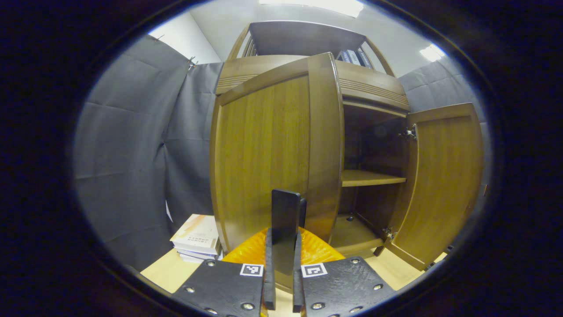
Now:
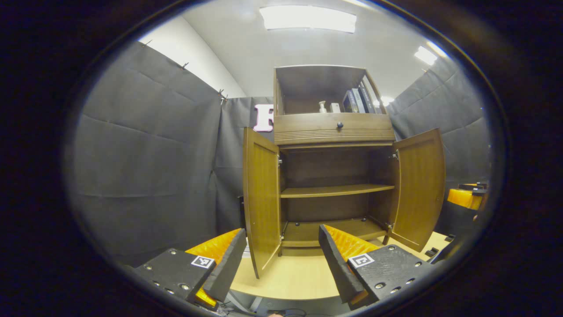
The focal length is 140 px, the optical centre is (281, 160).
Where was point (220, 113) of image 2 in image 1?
[183, 79]
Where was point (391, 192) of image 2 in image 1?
[399, 186]
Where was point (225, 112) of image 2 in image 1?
[189, 78]
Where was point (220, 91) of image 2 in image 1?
[190, 59]
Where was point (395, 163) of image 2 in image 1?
[409, 143]
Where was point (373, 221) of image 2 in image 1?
[364, 224]
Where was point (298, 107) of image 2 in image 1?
hidden
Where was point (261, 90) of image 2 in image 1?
hidden
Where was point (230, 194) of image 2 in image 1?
[183, 174]
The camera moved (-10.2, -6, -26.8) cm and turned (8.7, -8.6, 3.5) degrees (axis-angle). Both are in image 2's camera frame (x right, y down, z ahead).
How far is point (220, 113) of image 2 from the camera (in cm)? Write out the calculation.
In image 1: (183, 79)
Lens distortion: too large to triangulate
Depth ≈ 132.1 cm
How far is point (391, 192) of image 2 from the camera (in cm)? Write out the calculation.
In image 1: (399, 186)
Lens distortion: too large to triangulate
Depth ≈ 54.1 cm
